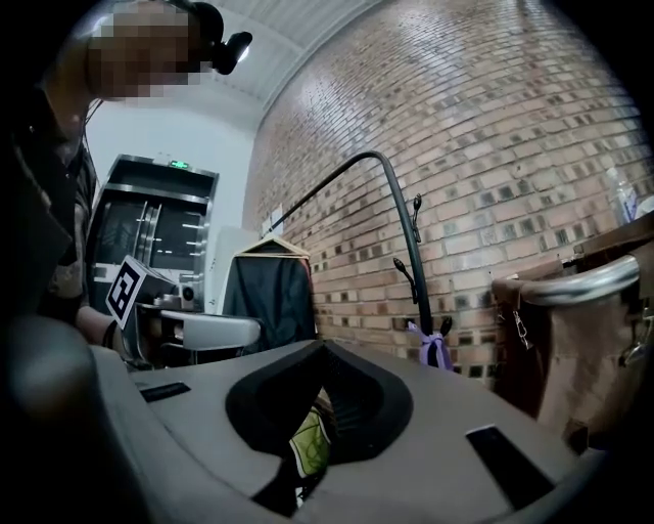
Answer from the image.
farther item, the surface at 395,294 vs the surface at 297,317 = surface at 297,317
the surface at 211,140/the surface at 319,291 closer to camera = surface at 319,291
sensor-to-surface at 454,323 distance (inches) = 16.1
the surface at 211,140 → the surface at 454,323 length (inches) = 179.8
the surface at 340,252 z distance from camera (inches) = 31.6
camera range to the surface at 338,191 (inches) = 33.3
